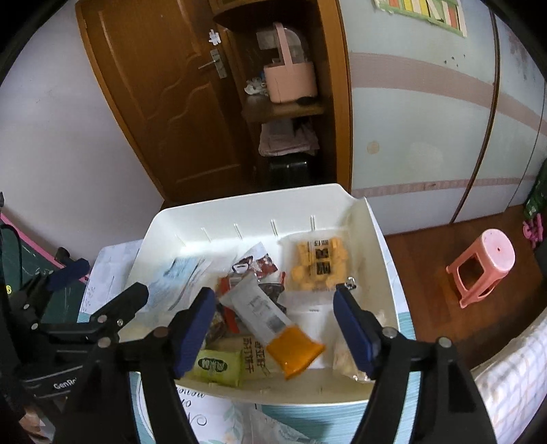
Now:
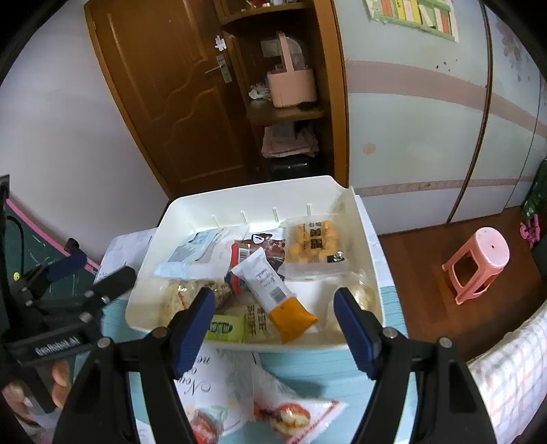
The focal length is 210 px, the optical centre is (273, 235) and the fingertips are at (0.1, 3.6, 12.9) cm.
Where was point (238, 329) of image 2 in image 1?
[233, 367]
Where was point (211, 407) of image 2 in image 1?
[209, 440]
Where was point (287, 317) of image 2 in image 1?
[289, 349]
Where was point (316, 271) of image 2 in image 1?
[323, 298]
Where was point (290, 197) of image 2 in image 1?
[291, 209]
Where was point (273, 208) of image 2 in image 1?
[271, 220]
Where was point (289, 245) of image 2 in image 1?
[290, 268]
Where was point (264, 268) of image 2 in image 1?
[258, 294]
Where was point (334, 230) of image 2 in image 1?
[343, 249]
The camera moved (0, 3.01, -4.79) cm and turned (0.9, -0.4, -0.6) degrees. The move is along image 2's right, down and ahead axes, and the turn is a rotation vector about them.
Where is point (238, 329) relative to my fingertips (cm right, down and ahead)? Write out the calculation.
In image 1: (233, 367)
Lens distortion: too large to triangulate
Depth: about 23.9 cm
Right of the camera: about -4.5 cm
Down from the camera: about 11.7 cm
Offset = (right, down, depth) - fingertips = (-4.5, 11.7, 23.9) - (0.1, 3.6, 12.9) = (-4.6, 8.1, 11.0) cm
Between the fingers? no
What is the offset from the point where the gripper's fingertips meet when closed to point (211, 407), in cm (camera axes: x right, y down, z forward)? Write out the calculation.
In image 1: (209, 440)
Lens distortion: too large to triangulate
Depth: about 19.9 cm
Right of the camera: about -8.3 cm
Down from the camera: about 23.0 cm
Offset = (right, down, depth) - fingertips = (-8.3, 23.0, 19.9) - (0.1, 3.6, 12.9) = (-8.4, 19.4, 7.0) cm
Between the fingers? no
